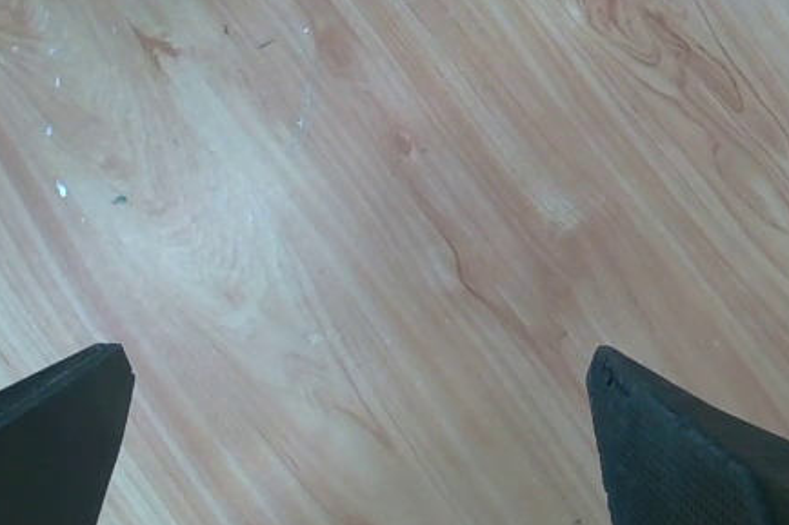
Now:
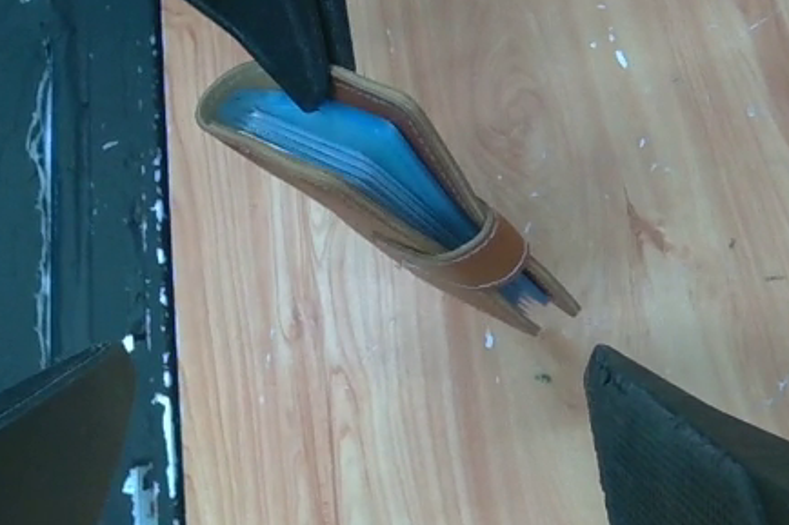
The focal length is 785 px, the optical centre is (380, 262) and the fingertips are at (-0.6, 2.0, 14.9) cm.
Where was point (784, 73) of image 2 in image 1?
out of view
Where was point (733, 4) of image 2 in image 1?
out of view
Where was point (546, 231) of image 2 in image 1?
[74, 78]
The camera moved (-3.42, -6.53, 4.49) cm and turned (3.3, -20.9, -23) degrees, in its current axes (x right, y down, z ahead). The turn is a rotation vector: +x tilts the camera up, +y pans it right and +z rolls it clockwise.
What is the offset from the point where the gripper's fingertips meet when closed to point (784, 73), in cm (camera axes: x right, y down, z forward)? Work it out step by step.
Same point in image 1: out of view, so can't triangulate
Depth ~ 29.1 cm
Right of the camera ~ 15.1 cm
Down from the camera ~ -7.1 cm
Offset = (right, down, depth) - fingertips = (15.1, -7.1, 29.1) - (-0.6, 2.0, 14.9) = (15.7, -9.1, 14.2) cm
Is that point where the fingertips would close? no
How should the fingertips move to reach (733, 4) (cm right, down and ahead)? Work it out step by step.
Same point in image 1: out of view, so can't triangulate
Depth ~ 30.5 cm
Right of the camera = (x - centre x) * depth / focal length = (733 - 380) * 30.5 / 785 = 13.7 cm
Down from the camera = (y - centre y) * depth / focal length = (4 - 262) * 30.5 / 785 = -10.0 cm
Offset = (right, down, depth) - fingertips = (13.7, -10.0, 30.5) - (-0.6, 2.0, 14.9) = (14.3, -12.0, 15.6) cm
Is that point where the fingertips would close? no
